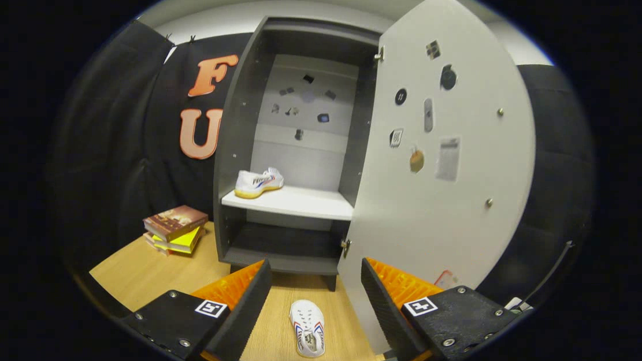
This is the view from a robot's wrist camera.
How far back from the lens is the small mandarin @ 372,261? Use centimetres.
I can't tell, because I don't see any small mandarin.
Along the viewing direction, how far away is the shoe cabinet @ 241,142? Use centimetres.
The camera's distance to the shoe cabinet @ 241,142 comes out to 48.4 cm.
